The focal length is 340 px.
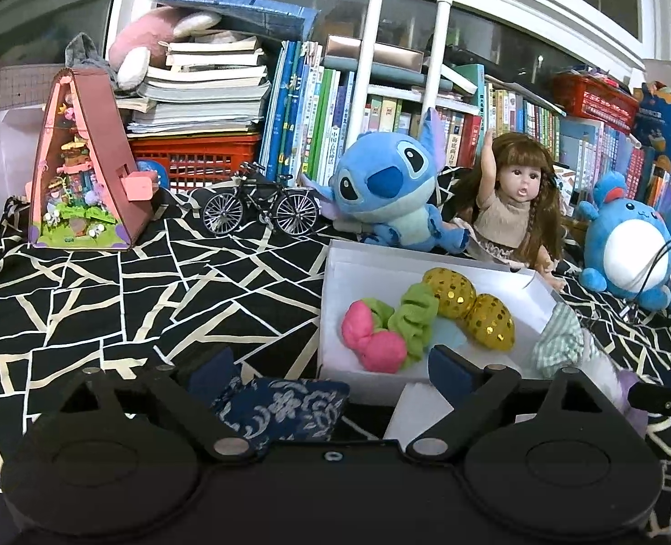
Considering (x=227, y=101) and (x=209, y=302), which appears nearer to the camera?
(x=209, y=302)

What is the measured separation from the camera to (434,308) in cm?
24.8

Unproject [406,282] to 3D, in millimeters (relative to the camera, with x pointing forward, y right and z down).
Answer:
(397, 84, 11)

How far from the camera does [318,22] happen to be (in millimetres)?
595

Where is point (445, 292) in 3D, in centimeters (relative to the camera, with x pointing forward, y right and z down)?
(29.6, 9.9, 1.8)

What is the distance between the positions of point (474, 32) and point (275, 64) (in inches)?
20.89

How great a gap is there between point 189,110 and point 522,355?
52.4 cm

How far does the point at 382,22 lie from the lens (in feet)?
2.08

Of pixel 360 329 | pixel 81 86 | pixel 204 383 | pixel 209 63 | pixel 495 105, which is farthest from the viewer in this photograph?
pixel 495 105

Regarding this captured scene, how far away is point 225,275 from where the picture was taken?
1.181 feet

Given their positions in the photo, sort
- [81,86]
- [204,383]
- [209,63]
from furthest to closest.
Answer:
[209,63], [81,86], [204,383]

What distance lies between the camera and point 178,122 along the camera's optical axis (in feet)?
1.37

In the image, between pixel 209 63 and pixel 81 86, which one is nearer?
pixel 81 86

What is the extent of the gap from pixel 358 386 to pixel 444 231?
310 mm

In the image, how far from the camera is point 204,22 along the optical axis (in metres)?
0.37

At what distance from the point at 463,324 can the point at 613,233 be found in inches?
15.71

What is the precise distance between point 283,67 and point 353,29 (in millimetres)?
327

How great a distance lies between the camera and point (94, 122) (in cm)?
30.6

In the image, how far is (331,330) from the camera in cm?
28.7

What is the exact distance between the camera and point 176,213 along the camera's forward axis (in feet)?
1.54

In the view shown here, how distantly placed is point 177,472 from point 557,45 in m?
0.97

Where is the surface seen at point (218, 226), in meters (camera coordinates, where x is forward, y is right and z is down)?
(0.459, -0.167, -0.066)

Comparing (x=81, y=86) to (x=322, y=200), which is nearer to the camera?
(x=81, y=86)
